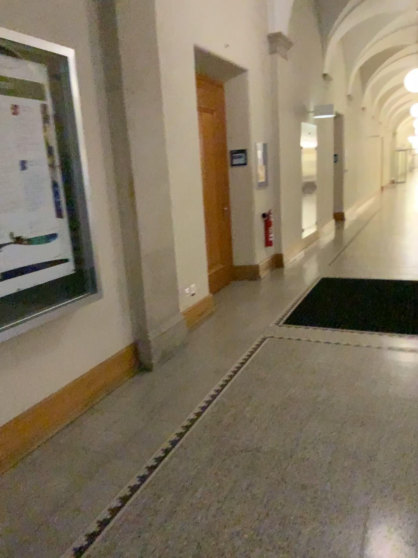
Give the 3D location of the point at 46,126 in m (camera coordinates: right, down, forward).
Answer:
(-0.91, -0.82, 2.57)

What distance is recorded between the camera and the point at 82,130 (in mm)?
2768

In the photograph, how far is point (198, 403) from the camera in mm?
2990

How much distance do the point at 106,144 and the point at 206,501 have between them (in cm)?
235

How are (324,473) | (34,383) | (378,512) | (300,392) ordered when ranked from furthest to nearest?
(300,392)
(34,383)
(324,473)
(378,512)

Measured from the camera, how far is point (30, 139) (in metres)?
2.47

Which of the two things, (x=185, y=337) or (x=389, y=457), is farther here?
(x=185, y=337)

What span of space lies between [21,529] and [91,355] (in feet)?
4.20

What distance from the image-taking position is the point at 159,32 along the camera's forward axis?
3627mm

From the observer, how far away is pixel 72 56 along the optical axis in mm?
2625

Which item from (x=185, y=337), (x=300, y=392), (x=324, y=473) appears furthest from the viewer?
(x=185, y=337)

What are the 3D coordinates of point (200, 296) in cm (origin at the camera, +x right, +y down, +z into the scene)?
(-8, 24, 464)

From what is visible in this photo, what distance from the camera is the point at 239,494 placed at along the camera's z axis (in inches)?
83.7

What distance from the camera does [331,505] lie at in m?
2.03

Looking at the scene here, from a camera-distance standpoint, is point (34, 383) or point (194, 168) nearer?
point (34, 383)

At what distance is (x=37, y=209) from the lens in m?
2.54

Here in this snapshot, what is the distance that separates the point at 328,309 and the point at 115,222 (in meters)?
2.60

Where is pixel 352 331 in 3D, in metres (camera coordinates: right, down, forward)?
(1.32, 0.53, 4.20)

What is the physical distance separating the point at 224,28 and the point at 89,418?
4.17 metres

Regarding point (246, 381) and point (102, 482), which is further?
point (246, 381)

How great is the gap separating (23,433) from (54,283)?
0.85 m

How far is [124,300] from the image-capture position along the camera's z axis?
3465mm

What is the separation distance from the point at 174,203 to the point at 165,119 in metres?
0.71
